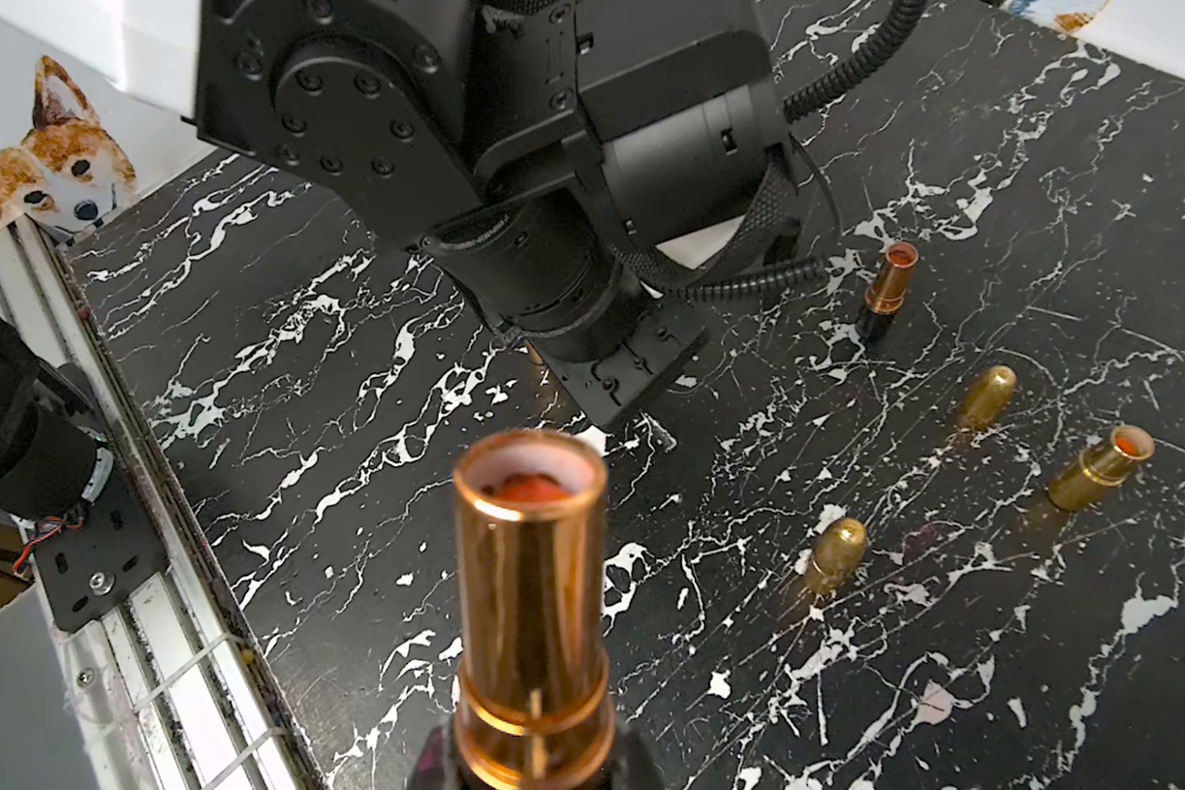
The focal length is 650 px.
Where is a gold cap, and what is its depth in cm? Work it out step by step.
Location: (537, 724)
Edges: (462, 622), (600, 622)
Apparent span = 600 - 462 = 138 px
Physical span ~ 1.5 cm
Depth = focal length * physical span / apparent span = 650 * 1.5 / 138 = 7.1 cm
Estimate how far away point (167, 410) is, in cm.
47.9
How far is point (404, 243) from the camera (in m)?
0.192
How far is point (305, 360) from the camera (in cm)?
47.8
